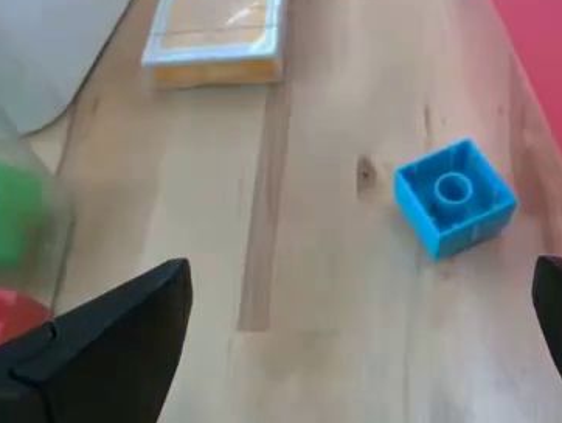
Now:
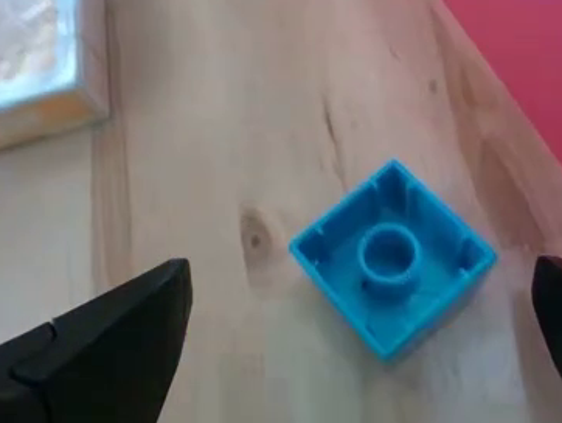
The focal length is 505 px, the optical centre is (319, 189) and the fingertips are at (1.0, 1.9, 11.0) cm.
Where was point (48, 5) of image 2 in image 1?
[260, 1]
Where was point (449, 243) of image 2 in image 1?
[489, 193]
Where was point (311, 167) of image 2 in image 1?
[410, 139]
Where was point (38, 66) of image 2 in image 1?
[248, 38]
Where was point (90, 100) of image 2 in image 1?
[276, 68]
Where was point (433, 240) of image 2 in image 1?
[480, 191]
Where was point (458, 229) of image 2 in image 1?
[497, 183]
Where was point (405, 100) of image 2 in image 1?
[481, 114]
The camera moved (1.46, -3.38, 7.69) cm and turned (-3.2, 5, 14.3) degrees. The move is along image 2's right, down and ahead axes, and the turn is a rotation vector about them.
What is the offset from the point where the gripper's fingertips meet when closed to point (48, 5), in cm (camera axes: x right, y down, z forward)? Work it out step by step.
In image 1: (260, 1)
Lens distortion: small
With the camera's turn undone = (260, 1) rotated by (3.2, -5, -14.3) degrees = (163, -8)
Disparity in x = 163 − 48 = 115 px
Pixels from centre = 163 − 319 = -156 px
Depth = (focal length × move right − pixels from centre × move ahead) / disparity = (505 × 1.46 − (-156) × 7.69) / 115 = (737.3 − (-1199.64)) / 115 = 1936.94 / 115 = 16.8 cm
Right of the camera = (x − centre x) × depth / focal length = (48 − 319) × 16.8 / 505 = -9.0 cm
Down from the camera = (y − centre y) × depth / focal length = (5 − 189) × 16.8 / 505 = -6.1 cm
From the fingertips = (right, down, depth) − fingertips = (-9.0, -6.1, 16.8) − (1.0, 1.9, 11.0) = (-10.0, -8.0, 5.8) cm
Would closing now pinch that exact spot? no
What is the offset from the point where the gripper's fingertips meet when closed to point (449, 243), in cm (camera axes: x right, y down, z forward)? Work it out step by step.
In image 1: (489, 193)
Lens distortion: small
With the camera's turn undone = (489, 193) rotated by (3.2, -5, -14.3) degrees = (435, 129)
Disparity in y = 129 − 243 = -114 px
Pixels from centre = 129 − 189 = -60 px
Depth = (focal length × move down − pixels from centre × move ahead) / disparity = (505 × (-3.38) − (-60) × 7.69) / (-114) = (-1706.9 − (-461.4)) / (-114) = -1245.5 / (-114) = 10.9 cm
Right of the camera = (x − centre x) × depth / focal length = (449 − 319) × 10.9 / 505 = 2.8 cm
Down from the camera = (y − centre y) × depth / focal length = (243 − 189) × 10.9 / 505 = 1.2 cm
From the fingertips = (right, down, depth) − fingertips = (2.8, 1.2, 10.9) − (1.0, 1.9, 11.0) = (1.8, -0.7, -0.1) cm
Would closing now pinch that exact spot? yes
